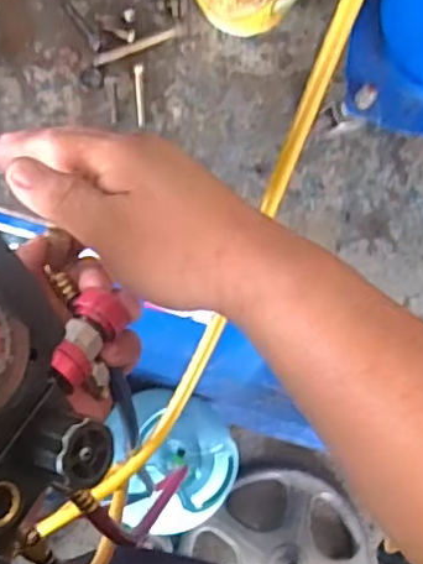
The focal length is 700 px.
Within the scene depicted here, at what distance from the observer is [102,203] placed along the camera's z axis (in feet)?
1.092

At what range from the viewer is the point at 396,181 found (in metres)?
0.592

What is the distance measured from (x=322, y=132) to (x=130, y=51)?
15.8 centimetres

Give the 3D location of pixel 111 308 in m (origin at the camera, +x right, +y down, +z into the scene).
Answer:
(-0.054, 0.015, 0.373)

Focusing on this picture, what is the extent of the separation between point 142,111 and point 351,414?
315 millimetres

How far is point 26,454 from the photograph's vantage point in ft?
1.019

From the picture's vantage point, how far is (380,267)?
56.9cm

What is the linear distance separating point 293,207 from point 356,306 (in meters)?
0.246

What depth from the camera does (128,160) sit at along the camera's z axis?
0.341 meters

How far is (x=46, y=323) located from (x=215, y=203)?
0.318ft

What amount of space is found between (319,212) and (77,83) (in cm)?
20.7

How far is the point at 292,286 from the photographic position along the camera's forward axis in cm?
32.5

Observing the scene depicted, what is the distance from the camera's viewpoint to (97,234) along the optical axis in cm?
33.3

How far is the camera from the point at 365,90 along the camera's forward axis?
0.548 metres

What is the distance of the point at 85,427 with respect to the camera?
11.76 inches

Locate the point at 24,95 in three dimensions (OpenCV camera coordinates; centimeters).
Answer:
(-14.2, -13.6, 54.5)

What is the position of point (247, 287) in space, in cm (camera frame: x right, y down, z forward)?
(1.6, 0.4, 33.4)
